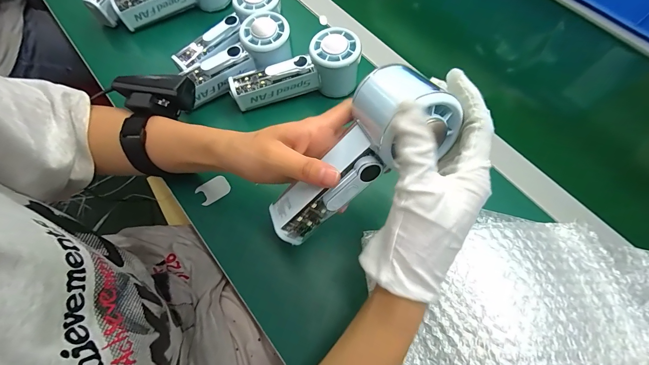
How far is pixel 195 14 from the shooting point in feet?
1.422

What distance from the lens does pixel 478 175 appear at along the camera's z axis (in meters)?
0.173

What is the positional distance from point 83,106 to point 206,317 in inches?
11.56

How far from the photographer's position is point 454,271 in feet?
0.866

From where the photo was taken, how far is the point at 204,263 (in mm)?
440

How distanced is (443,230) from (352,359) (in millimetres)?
104

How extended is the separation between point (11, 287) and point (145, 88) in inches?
7.30

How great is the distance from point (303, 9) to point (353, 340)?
45.0 centimetres

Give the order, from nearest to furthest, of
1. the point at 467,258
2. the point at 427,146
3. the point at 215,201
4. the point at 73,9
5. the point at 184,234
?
1. the point at 427,146
2. the point at 467,258
3. the point at 215,201
4. the point at 184,234
5. the point at 73,9

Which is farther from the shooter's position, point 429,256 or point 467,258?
point 467,258

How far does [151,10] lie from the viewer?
0.396m

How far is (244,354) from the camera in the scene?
386mm

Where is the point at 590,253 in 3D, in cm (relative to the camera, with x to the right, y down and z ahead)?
(24.3, 6.4, 26.7)

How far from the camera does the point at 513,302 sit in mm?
246

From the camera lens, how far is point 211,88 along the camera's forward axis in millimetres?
345

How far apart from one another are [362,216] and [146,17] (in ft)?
1.295

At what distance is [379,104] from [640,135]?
97.7 cm

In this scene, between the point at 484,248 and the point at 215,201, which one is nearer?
the point at 484,248

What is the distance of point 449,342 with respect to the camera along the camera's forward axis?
9.54 inches

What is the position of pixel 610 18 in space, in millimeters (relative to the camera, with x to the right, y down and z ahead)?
(434, -250, 445)

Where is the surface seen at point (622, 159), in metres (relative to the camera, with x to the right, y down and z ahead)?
(0.831, -0.064, 0.817)

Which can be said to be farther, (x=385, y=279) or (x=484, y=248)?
(x=484, y=248)

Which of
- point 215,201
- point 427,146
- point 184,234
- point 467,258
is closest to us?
point 427,146
